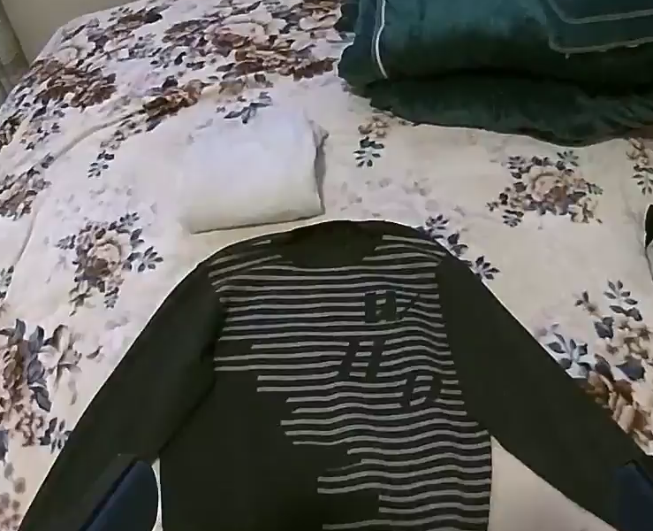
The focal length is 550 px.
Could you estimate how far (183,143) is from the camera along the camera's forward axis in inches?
43.25

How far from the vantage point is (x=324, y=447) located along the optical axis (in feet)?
2.310

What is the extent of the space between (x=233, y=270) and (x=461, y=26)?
61.4 cm

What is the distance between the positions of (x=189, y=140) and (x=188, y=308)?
0.423 metres

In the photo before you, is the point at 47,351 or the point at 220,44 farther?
the point at 220,44

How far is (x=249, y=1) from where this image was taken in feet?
4.688

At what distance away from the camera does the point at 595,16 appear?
827mm

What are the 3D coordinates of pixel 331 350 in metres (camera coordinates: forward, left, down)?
(0.798, -0.007, 0.124)

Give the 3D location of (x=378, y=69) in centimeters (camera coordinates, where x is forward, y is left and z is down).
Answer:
(103.9, -9.7, -39.3)

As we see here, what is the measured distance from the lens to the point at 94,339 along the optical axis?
836 mm

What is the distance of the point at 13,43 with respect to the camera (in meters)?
1.866

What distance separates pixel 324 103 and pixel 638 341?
0.777 meters

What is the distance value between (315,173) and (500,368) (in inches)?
18.37

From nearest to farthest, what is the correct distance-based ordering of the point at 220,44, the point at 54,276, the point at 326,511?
1. the point at 326,511
2. the point at 54,276
3. the point at 220,44

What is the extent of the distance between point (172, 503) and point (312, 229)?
19.46 inches

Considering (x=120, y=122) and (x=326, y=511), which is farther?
(x=120, y=122)

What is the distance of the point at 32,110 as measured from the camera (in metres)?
1.272

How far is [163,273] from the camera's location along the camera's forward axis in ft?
2.975

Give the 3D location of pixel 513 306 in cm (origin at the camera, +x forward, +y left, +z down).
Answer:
(82.4, -29.5, 6.3)

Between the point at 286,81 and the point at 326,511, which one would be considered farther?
the point at 286,81

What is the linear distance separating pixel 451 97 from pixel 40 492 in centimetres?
100.6

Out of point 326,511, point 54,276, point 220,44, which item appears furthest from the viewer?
point 220,44

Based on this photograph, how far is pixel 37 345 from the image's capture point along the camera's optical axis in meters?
0.840
